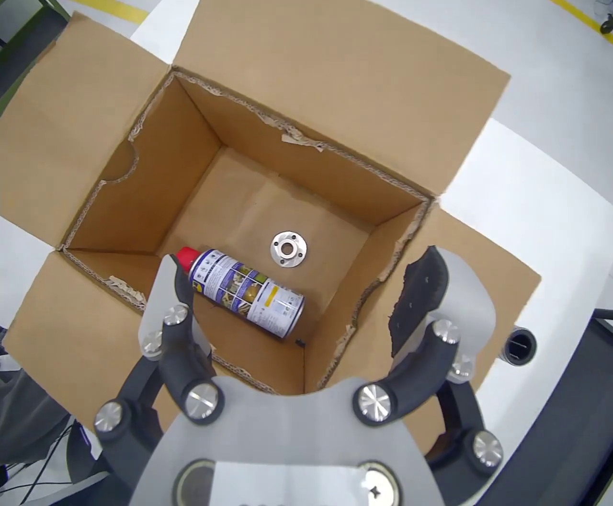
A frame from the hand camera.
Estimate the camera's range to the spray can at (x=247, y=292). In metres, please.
0.295
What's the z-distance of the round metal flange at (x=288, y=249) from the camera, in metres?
0.359
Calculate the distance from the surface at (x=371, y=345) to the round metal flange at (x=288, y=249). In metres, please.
0.197
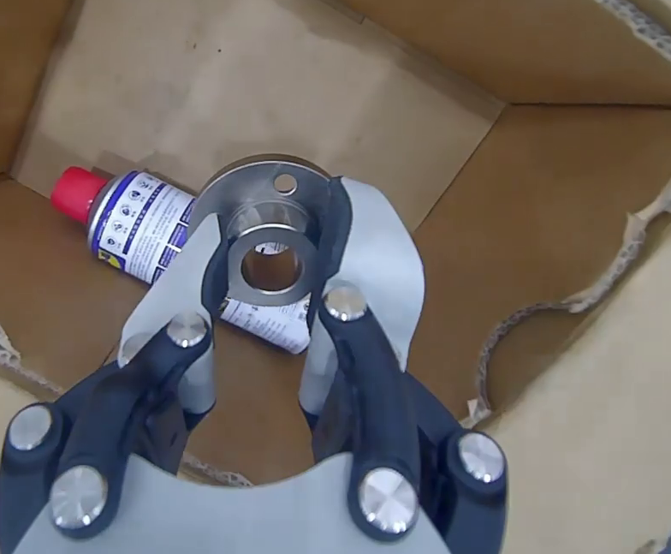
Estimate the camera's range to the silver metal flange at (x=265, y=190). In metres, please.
0.119
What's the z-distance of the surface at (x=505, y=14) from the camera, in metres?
0.155
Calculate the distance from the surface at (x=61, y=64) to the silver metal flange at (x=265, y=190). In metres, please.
0.232
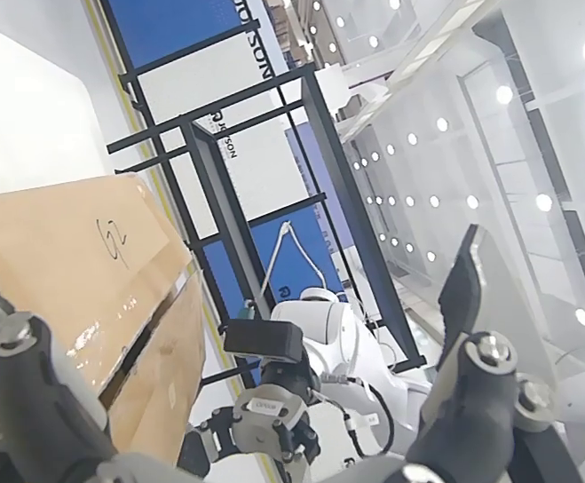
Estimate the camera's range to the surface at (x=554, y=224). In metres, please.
4.859
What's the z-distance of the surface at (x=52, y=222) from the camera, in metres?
0.244
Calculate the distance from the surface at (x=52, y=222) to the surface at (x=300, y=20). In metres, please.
5.787
